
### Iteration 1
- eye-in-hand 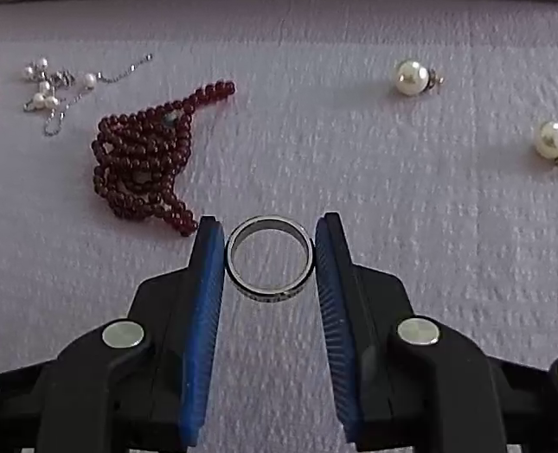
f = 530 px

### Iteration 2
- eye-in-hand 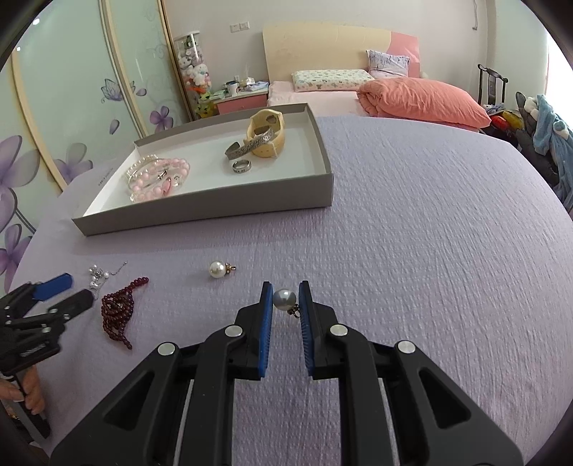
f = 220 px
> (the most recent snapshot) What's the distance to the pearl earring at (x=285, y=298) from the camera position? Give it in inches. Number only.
4.6
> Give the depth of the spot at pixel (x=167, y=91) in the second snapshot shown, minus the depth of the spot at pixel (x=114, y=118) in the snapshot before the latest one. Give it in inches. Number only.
50.4
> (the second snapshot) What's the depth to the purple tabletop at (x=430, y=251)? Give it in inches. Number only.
5.9
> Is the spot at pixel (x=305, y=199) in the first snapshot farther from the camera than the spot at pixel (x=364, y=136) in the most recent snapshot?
no
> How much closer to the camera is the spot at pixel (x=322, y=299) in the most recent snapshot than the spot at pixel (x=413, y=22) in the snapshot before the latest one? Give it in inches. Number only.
2.9
